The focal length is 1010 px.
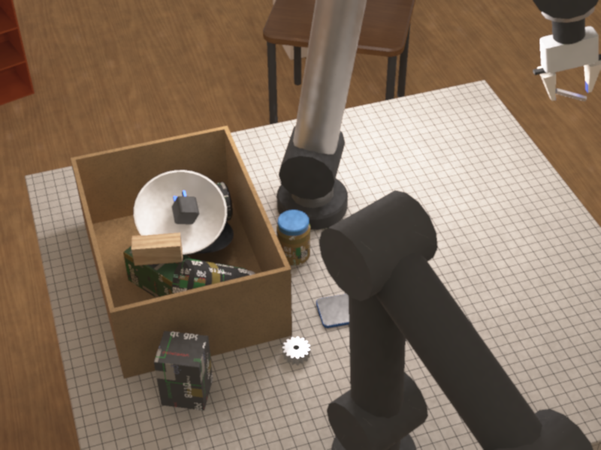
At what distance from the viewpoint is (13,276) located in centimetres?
300.6

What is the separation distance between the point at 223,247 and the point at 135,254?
18.6 cm

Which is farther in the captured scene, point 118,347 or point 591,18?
point 591,18

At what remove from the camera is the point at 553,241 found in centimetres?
194.0

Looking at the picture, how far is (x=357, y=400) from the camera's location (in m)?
1.436

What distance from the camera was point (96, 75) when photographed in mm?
3741

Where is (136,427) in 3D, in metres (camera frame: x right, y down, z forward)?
(-0.266, 0.330, 1.638)

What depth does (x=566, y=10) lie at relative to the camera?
1.550m

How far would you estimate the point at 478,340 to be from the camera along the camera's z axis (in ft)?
4.055

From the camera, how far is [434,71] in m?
3.746

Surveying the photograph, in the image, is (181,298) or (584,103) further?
(584,103)

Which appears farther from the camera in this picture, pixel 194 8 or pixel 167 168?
pixel 194 8

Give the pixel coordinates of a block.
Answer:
(157, 249)

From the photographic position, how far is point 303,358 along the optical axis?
1.728 metres

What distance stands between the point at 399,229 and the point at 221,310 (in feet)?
1.723

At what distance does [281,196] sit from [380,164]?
0.817ft

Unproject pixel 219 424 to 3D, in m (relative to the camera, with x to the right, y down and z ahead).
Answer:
(-0.131, 0.326, 1.641)

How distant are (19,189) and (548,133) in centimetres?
179.2

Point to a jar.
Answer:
(294,236)
